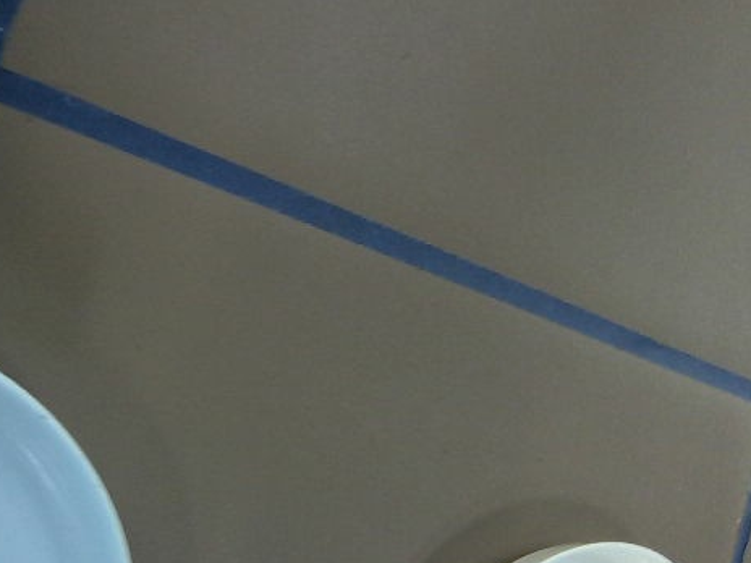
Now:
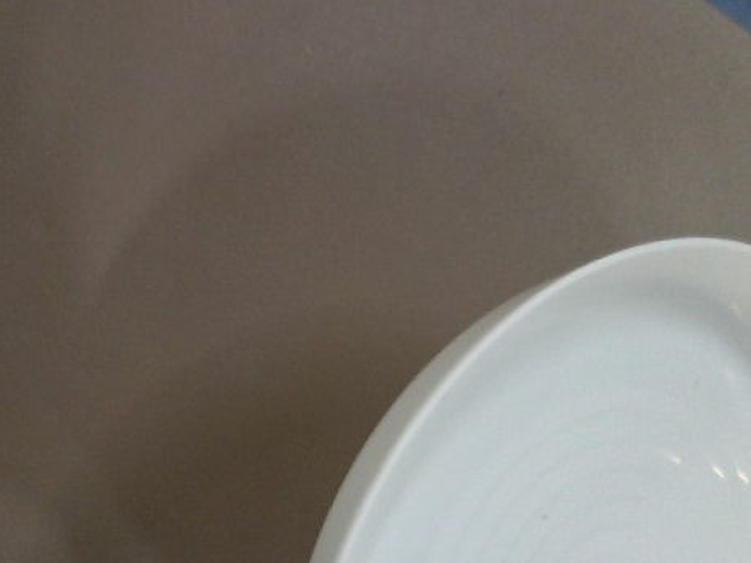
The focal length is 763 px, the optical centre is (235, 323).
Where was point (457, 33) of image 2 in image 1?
[590, 394]
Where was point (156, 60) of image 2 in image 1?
[432, 457]
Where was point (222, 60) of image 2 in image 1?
[466, 448]
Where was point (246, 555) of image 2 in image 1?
out of view
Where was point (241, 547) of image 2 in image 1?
out of view
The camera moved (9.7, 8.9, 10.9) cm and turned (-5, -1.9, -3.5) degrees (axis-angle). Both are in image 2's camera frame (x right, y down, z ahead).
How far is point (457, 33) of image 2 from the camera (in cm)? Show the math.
Same point in image 1: (590, 394)
Lens distortion: small
With the camera's turn undone = (590, 394) rotated by (5, 1.9, 3.5) degrees = (616, 350)
Shift in y = 350 − 33 = 317 px
Pixels from centre = 350 − 323 = 27 px
Depth = (focal length × move down − pixels from centre × move ahead) / shift = (763 × 8.9 − 27 × 10.9) / 317 = (6790.7 − 294.3) / 317 = 6496.4 / 317 = 20.5 cm
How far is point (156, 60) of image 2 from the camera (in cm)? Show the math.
Same point in image 1: (432, 457)
Lens distortion: small
With the camera's turn undone = (432, 457) rotated by (5, 1.9, 3.5) degrees = (450, 403)
Shift in y = 403 − 60 = 343 px
Pixels from centre = 403 − 323 = 80 px
Depth = (focal length × move down − pixels from centre × move ahead) / shift = (763 × 8.9 − 80 × 10.9) / 343 = (6790.7 − 872) / 343 = 5918.7 / 343 = 17.3 cm
